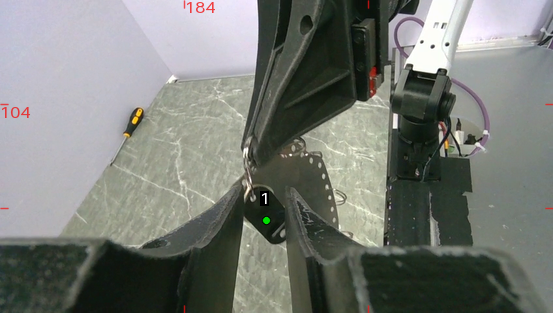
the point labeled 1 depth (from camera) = 0.18 meters
